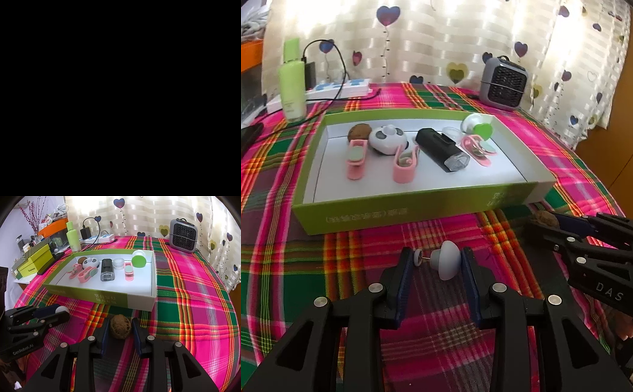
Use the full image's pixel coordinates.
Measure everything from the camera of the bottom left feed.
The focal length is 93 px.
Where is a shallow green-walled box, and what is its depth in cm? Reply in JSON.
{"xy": [105, 298], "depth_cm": 13.7}
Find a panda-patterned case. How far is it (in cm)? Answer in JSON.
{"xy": [91, 263], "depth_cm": 21.6}
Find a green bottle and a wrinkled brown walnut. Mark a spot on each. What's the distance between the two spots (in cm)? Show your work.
Green bottle: at (73, 237), depth: about 29.3 cm
Wrinkled brown walnut: at (120, 328), depth: about 10.0 cm
Difference in the image plane: about 34.7 cm
Depth difference = 29.3 - 10.0 = 19.3 cm
Straight-line distance = sqrt(difference in the image plane^2 + depth difference^2) = sqrt(34.7^2 + 19.3^2) = 39.7 cm
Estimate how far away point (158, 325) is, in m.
0.119
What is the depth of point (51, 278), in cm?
18.9
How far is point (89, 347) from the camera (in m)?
0.066
